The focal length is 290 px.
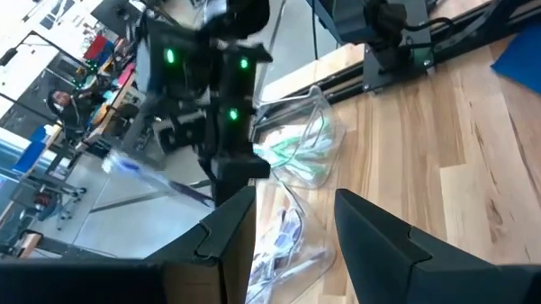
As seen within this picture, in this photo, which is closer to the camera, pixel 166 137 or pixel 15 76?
pixel 166 137

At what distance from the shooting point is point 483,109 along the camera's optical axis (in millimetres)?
406

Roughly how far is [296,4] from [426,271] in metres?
3.996

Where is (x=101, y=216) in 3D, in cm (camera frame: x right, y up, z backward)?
(-260.8, -99.2, -445.2)

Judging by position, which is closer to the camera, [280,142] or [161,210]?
[280,142]

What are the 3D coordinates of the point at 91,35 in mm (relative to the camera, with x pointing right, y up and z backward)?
(-2571, 1672, -4168)

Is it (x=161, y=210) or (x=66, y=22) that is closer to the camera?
(x=161, y=210)

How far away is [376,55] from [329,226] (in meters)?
0.315

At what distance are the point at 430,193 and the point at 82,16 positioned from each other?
5.084 metres

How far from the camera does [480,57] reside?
1.486ft

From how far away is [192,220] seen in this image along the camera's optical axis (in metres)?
2.621

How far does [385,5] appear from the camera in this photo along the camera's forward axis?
455mm

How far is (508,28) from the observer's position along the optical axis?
43.1cm

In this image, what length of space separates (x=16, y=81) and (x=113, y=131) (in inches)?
71.61

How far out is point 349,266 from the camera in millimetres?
91

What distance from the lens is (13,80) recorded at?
3.848 m

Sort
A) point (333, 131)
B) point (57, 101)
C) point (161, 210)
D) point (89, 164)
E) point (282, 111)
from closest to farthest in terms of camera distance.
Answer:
point (333, 131), point (282, 111), point (161, 210), point (57, 101), point (89, 164)

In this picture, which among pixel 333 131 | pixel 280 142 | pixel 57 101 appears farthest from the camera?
pixel 57 101

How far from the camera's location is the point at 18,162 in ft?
13.063

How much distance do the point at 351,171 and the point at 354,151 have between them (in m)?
0.041

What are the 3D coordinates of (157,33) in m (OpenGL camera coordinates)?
(-0.110, 0.115, -0.284)

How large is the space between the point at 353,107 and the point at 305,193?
202 mm

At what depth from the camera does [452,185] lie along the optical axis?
38.1 cm
